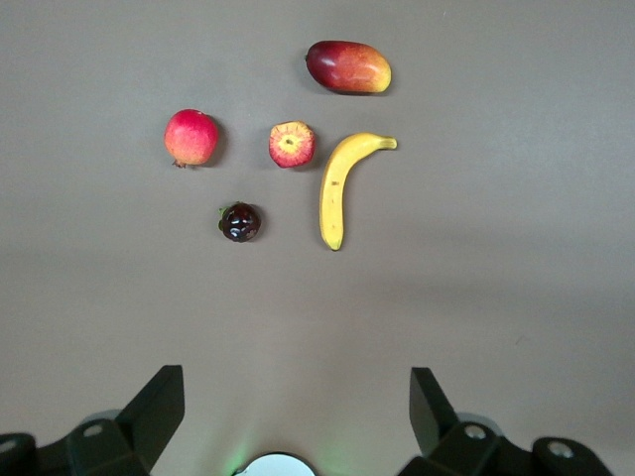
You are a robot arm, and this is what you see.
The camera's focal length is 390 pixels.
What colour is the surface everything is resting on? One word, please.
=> Grey
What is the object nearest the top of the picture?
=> It looks like a mango.
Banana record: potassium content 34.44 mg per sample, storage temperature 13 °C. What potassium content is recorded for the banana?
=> 34.44 mg per sample
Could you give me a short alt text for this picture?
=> Five pieces of fruit lie spread out on a plain grey surface in front of a black gripper.
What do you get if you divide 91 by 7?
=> Dividing 91 by 7 gives 13.
Quick one: depth of point (360, 214)? [inches] Round it. Digits only.
=> 24
